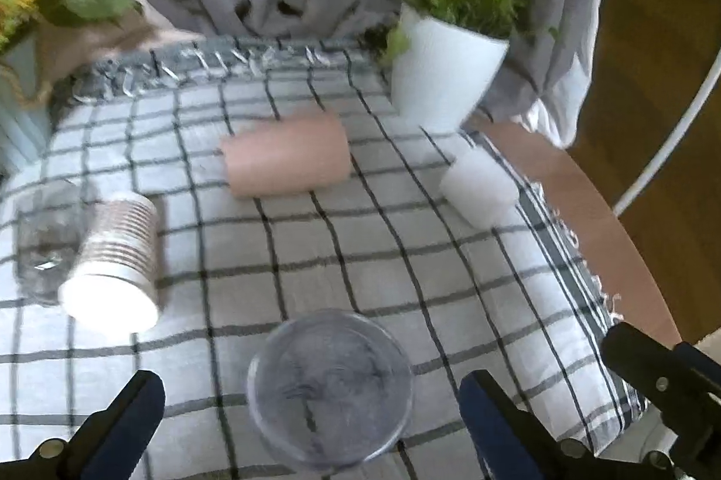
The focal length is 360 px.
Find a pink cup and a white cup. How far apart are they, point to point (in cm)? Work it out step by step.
Pink cup: at (287, 155), depth ≈ 29.8 cm
White cup: at (480, 184), depth ≈ 30.9 cm
Gap across the image ≈ 18.2 cm
Depth gap = 30.9 - 29.8 = 1.1 cm
Total distance = sqrt(gap across the image^2 + depth gap^2) = sqrt(18.2^2 + 1.1^2) = 18.2 cm
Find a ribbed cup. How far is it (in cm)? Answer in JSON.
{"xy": [117, 260], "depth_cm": 21.3}
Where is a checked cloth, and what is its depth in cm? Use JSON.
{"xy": [258, 249], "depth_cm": 30.5}
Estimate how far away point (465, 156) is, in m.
0.312
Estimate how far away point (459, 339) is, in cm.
27.8
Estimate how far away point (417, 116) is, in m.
0.429
